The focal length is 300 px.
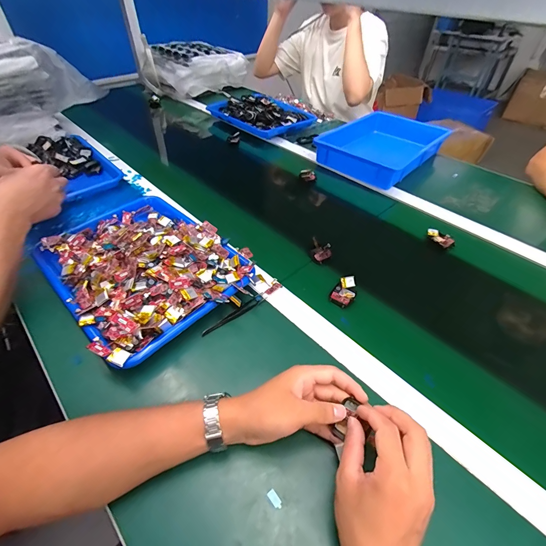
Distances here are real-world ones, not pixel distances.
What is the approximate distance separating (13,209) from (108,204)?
0.774ft

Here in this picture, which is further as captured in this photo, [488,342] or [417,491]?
[488,342]

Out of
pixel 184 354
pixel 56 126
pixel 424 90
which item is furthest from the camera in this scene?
pixel 424 90

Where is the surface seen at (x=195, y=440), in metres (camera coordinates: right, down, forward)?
(-0.078, 0.168, 0.303)

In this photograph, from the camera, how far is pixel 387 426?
0.889 ft

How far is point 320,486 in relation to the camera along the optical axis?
0.315 meters

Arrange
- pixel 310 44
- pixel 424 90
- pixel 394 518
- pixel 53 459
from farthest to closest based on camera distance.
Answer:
1. pixel 424 90
2. pixel 310 44
3. pixel 53 459
4. pixel 394 518

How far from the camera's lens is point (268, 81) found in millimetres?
1234

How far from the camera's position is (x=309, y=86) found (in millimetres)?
1145

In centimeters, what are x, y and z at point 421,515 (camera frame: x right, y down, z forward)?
(11.7, 19.1, 23.7)

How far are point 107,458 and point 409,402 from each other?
37.9cm

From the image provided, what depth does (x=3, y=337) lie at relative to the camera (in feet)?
1.785

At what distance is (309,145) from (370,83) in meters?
0.271

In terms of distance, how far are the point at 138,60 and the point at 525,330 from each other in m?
1.710

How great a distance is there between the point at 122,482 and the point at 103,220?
444mm

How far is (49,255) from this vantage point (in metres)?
0.521

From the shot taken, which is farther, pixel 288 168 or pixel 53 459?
pixel 288 168

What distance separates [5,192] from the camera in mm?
430

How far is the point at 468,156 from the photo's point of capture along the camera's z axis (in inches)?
83.18

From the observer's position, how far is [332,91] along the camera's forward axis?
1.080 m

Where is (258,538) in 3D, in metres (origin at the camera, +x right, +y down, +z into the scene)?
(-0.014, 0.254, 0.288)

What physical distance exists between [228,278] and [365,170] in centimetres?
46.2

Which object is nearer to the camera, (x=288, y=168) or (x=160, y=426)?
(x=160, y=426)
